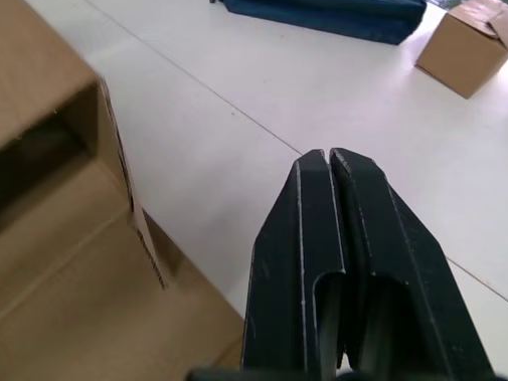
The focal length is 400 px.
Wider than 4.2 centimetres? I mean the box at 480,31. Yes.
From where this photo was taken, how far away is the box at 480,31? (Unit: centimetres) 37.8 centimetres.
